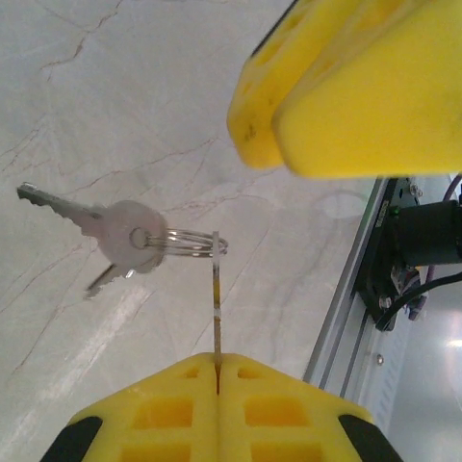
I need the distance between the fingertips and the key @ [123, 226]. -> Roughly 0.097 m
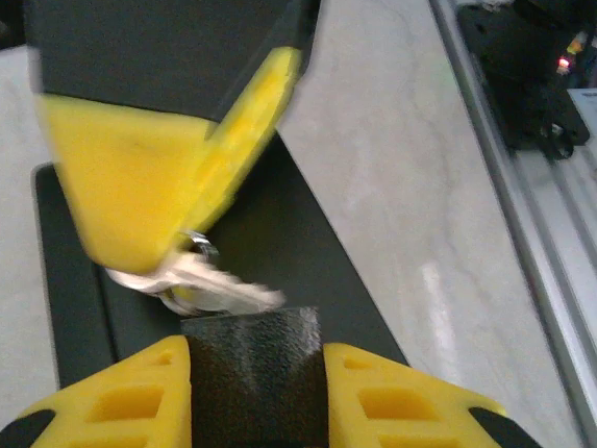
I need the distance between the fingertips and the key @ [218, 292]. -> Roughly 0.019 m
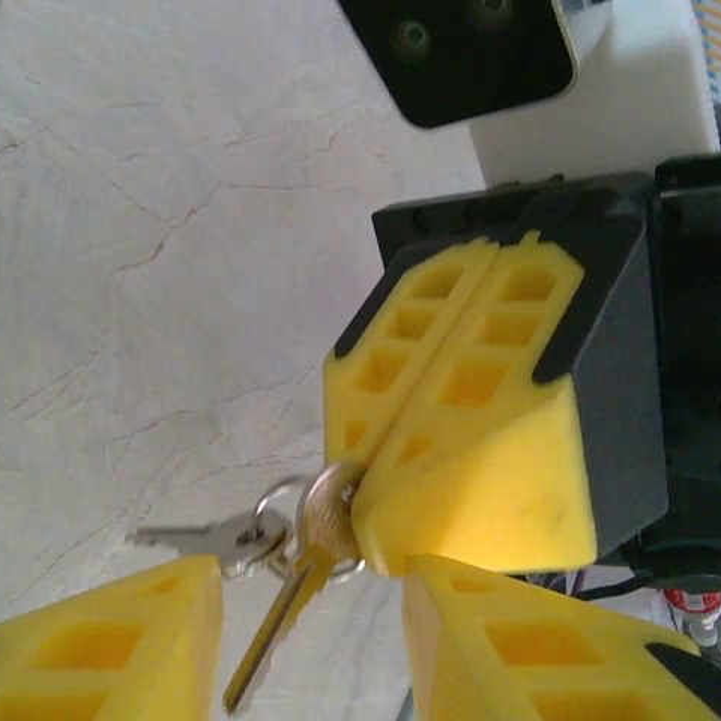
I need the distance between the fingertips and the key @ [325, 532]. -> Roughly 0.010 m
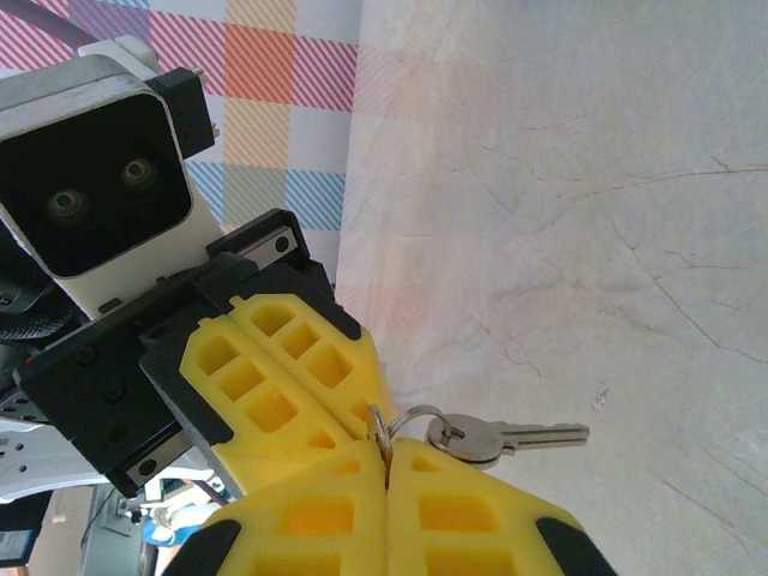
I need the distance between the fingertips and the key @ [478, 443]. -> Roughly 0.022 m
